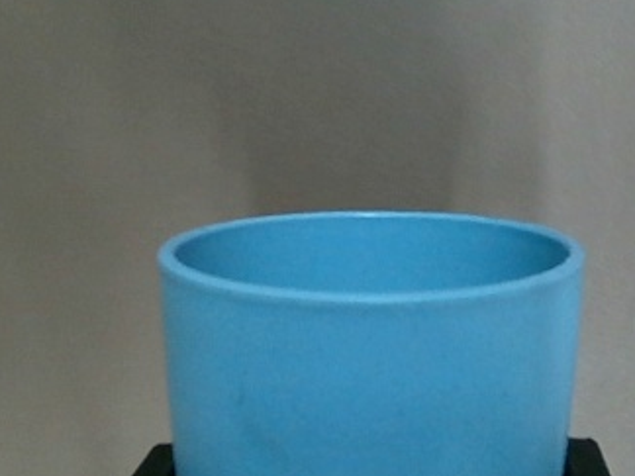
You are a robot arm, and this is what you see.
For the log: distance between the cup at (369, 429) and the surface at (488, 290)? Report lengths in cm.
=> 2.9
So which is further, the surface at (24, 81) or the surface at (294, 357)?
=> surface at (24, 81)
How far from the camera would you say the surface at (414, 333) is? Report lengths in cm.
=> 11.5
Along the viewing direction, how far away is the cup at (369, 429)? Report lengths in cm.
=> 11.8
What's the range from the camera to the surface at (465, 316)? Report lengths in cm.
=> 11.8
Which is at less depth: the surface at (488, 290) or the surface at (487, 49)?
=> surface at (488, 290)
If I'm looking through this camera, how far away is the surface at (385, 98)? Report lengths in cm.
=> 25.8
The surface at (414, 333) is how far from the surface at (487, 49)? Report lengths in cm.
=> 16.3
